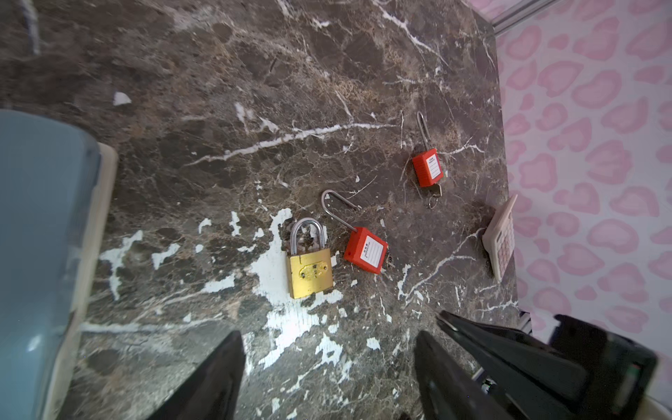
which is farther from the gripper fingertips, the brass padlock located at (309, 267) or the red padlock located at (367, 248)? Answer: red padlock
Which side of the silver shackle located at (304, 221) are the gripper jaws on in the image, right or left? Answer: right
